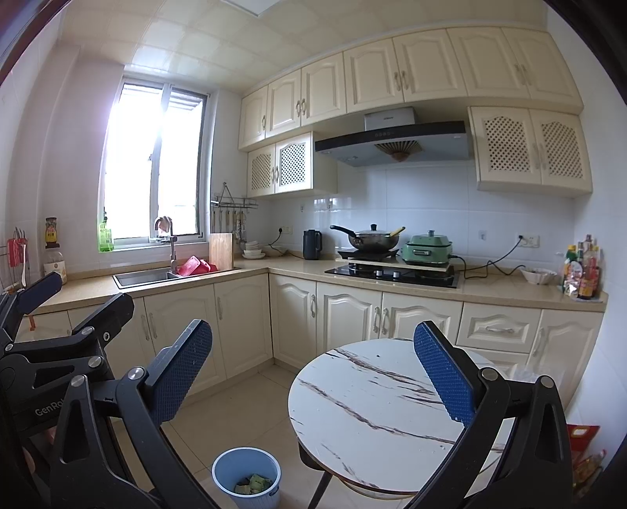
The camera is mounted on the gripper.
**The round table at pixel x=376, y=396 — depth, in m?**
0.45 m

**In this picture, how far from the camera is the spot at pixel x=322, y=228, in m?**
2.01 m

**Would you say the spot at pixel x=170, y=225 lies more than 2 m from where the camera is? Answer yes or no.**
No

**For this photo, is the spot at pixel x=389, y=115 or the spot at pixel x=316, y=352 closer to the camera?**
The spot at pixel x=389, y=115

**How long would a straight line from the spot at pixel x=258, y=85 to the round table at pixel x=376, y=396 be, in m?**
2.40 m

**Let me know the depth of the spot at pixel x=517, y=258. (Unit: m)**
1.11 m

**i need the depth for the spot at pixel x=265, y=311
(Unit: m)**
1.61 m

